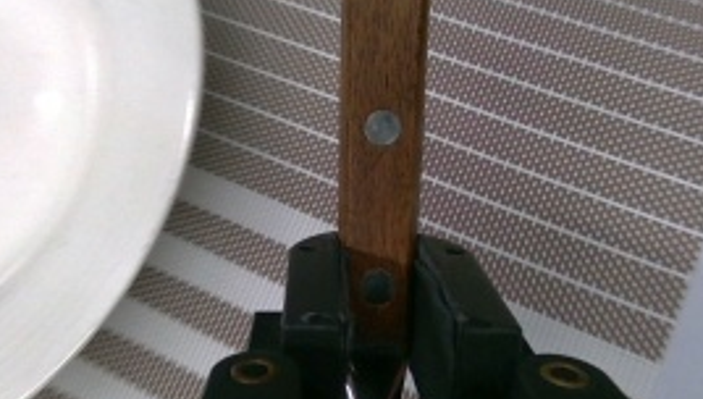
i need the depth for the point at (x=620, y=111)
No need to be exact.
I'd estimate 177 mm.
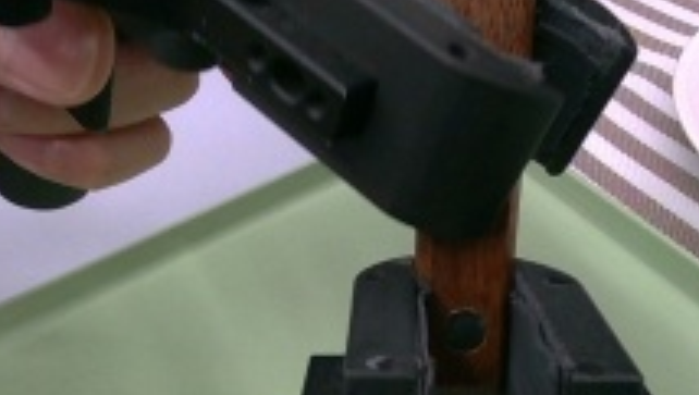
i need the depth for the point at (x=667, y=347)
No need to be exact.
I'd estimate 223 mm.
